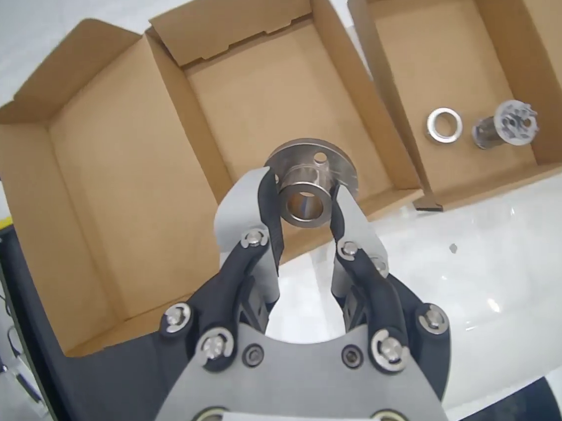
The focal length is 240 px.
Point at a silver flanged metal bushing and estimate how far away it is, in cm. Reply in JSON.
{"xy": [308, 168], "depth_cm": 13.6}
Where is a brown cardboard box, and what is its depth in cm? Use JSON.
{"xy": [120, 150], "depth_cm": 28.6}
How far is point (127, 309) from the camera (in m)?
0.304
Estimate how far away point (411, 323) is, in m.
0.072
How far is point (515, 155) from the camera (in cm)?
31.4
